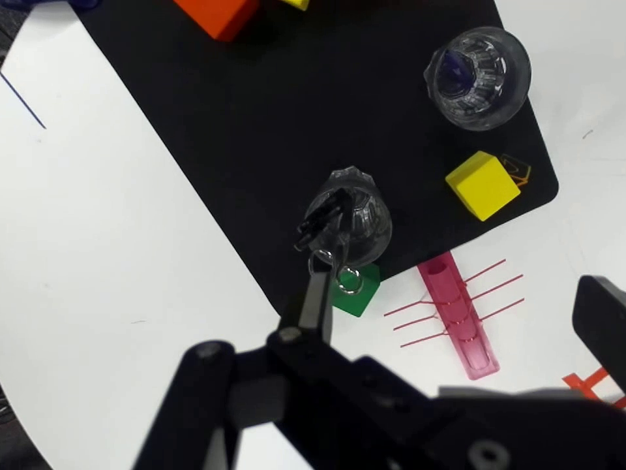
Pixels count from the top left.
(1) Suppose I rotate this shot 90° clockwise to make it portrait. Will the pink translucent trough sit lower or higher in the frame than the green cube at column 361, row 301?
Solution: lower
(2) Counting pixel columns from the left edge, does the pink translucent trough sit in a lower-numbered column than the green cube at column 361, row 301?
Solution: no
